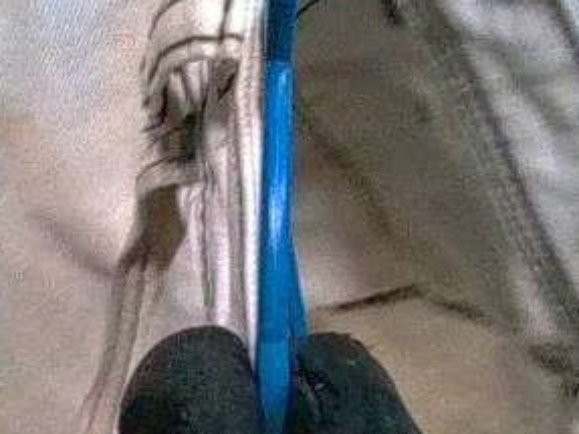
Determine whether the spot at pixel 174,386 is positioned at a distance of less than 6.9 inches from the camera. yes
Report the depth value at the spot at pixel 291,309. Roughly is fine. That's 4 inches.
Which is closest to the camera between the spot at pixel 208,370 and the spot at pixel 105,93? The spot at pixel 208,370 is in front.
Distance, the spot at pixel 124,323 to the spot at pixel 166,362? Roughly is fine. Looks like 2 inches.
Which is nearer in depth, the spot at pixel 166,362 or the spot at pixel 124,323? The nearer one is the spot at pixel 166,362.
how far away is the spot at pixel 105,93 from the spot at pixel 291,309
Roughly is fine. Around 3 inches.
